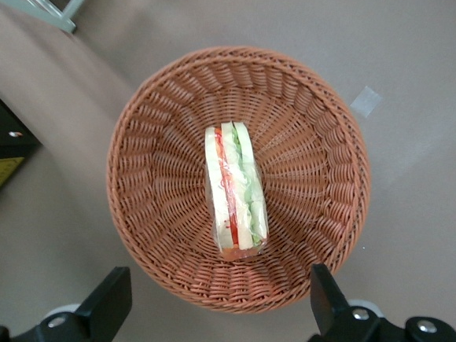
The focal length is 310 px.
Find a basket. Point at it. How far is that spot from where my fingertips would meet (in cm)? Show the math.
Where the fingertips would meet: pixel (218, 255), depth ~ 16.3 cm
Basket: pixel (304, 131), depth ~ 36.2 cm
Forward = object depth - fingertip depth = 36.2 - 16.3 = 19.9 cm
Right of the fingertips ~ 8.7 cm
Down from the fingertips ~ -8.4 cm
Straight-line distance = sqrt(forward**2 + right**2 + down**2) = sqrt(19.9**2 + 8.7**2 + (-8.4)**2) = 23.3 cm
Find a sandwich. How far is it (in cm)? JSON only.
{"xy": [236, 200], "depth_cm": 28.4}
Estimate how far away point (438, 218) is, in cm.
36.0
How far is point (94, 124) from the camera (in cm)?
41.3
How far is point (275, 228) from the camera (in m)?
0.374
